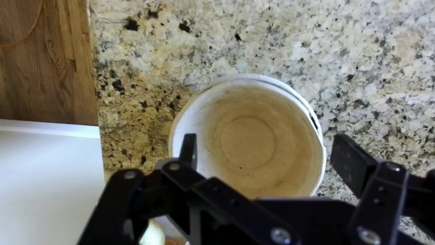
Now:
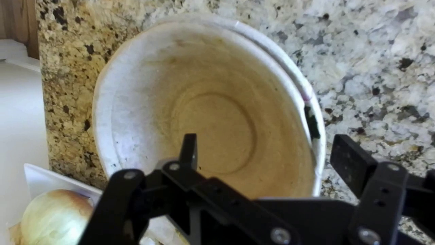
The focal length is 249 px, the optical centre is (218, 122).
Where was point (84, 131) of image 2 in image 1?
[141, 165]
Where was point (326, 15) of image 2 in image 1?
[302, 58]
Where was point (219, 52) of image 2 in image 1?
[252, 92]
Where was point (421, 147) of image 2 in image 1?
[370, 122]
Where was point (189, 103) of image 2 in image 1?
[227, 126]
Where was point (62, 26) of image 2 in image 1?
[119, 92]
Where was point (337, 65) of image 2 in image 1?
[313, 84]
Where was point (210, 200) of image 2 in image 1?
on the gripper
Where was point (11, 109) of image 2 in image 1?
[7, 173]
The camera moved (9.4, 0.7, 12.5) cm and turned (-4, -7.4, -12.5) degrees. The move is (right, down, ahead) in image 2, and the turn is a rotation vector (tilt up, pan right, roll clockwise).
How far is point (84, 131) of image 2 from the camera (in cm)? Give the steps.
In image 1: (141, 165)
Lens distortion: small
With the camera's turn undone = (141, 165) rotated by (4, 7.4, 12.5) degrees = (170, 133)
Parallax in x = 170 − 84 = 86 px
Pixels from centre = 170 − 218 = -48 px
Depth = (focal length × move right − pixels from centre × move ahead) ÷ parallax = (249 × 9.4 − (-48) × 12.5) ÷ 86 = (2340.6 − (-600)) ÷ 86 = 2940.6 ÷ 86 = 34.2 cm
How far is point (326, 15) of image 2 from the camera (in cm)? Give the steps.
In image 1: (302, 58)
Lens distortion: small
With the camera's turn undone = (302, 58) rotated by (4, 7.4, 12.5) degrees = (357, 60)
Parallax in y = 60 − 15 = 45 px
Pixels from centre = 60 − 122 = -62 px
Depth = (focal length × move down − pixels from centre × move ahead) ÷ parallax = (249 × 0.7 − (-62) × 12.5) ÷ 45 = (174.3 − (-775)) ÷ 45 = 949.3 ÷ 45 = 21.1 cm
